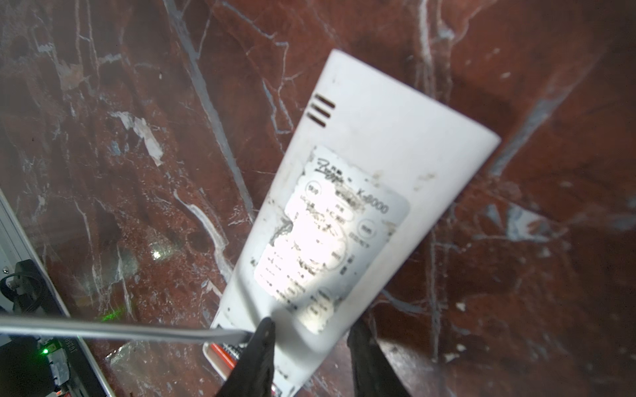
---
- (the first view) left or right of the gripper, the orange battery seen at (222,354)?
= left
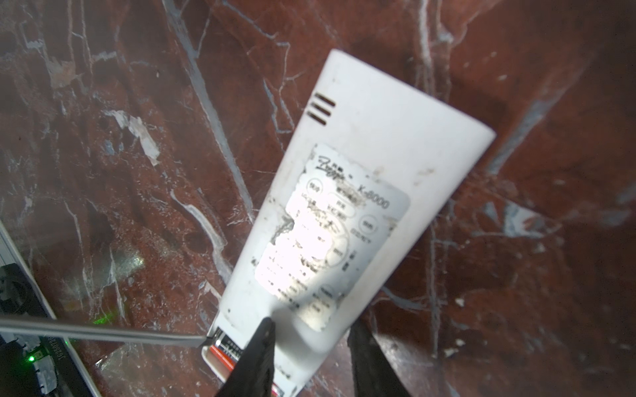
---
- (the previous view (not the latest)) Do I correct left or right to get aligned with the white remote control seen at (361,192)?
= right
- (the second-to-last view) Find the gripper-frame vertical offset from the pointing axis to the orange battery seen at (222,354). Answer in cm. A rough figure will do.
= down by 3
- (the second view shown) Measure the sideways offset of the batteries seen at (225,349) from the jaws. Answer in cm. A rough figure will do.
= left by 4
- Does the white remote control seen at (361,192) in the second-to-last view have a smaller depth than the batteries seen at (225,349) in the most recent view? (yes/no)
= Yes.
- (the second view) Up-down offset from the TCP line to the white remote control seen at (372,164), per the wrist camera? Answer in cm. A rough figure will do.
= up by 7
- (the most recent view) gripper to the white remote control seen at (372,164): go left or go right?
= right
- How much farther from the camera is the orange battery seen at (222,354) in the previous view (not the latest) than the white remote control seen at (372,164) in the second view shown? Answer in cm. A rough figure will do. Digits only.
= 4
